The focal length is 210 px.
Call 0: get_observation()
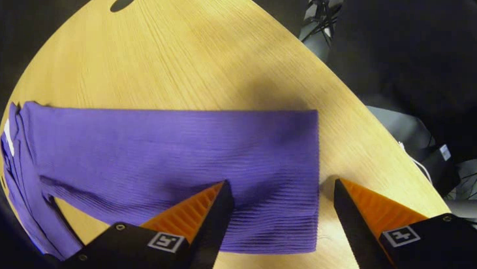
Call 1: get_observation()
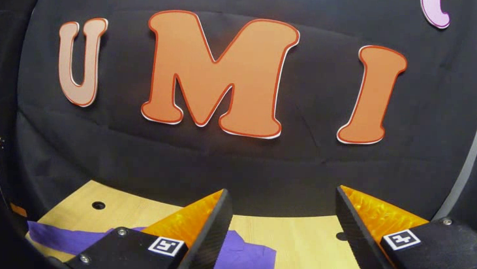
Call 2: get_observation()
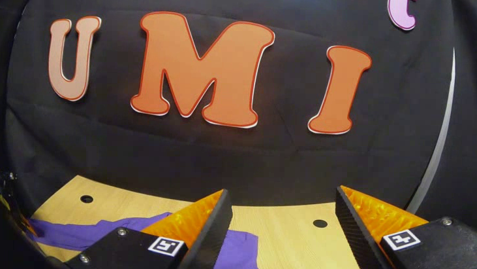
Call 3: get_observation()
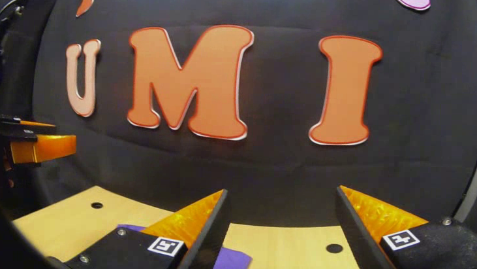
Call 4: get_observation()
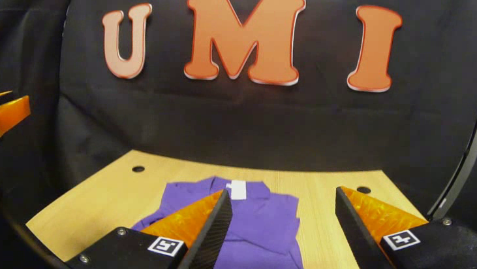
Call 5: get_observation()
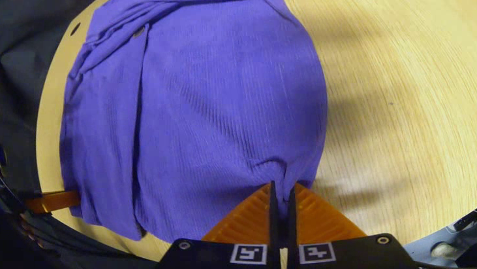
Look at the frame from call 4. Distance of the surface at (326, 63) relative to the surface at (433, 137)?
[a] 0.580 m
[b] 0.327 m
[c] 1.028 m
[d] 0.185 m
[a]
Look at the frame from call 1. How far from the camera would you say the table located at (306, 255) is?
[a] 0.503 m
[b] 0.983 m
[a]
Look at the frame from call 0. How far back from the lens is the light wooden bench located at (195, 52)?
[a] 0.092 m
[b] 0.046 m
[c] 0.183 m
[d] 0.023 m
[c]
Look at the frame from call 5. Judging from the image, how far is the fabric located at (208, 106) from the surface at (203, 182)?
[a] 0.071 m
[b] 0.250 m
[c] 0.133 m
[a]
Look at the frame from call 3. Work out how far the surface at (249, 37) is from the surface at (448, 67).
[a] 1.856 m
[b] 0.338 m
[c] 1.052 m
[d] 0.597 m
[d]
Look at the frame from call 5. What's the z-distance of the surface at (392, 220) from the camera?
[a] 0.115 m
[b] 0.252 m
[a]
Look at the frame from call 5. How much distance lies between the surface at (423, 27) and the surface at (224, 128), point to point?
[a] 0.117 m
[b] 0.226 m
[b]
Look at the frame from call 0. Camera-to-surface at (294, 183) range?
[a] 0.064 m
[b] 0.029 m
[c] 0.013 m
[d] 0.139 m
[d]
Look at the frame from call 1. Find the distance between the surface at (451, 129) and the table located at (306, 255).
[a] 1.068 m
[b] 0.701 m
[b]
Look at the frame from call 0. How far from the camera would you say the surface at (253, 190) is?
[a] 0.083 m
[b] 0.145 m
[b]
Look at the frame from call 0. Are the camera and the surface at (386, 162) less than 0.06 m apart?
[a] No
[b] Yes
[a]
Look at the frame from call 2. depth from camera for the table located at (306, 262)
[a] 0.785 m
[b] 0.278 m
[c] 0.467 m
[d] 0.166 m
[c]
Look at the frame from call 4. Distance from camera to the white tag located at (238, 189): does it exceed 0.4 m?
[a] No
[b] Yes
[b]
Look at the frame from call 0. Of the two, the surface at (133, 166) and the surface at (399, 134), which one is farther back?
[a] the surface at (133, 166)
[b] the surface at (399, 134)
[b]
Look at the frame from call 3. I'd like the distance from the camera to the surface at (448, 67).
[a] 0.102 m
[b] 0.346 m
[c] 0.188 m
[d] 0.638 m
[b]
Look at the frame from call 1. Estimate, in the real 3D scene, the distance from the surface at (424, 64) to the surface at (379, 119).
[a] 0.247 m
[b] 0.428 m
[a]
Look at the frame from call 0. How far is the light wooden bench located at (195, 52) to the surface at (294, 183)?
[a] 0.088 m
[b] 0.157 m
[b]
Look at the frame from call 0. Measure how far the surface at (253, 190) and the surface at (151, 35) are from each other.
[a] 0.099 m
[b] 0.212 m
[b]
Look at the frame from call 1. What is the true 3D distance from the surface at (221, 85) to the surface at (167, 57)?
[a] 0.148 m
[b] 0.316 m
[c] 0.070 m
[a]
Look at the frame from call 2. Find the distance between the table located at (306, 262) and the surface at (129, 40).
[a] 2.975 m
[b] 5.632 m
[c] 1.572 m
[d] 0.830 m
[d]
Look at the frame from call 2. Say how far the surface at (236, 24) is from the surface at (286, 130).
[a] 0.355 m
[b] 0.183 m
[a]
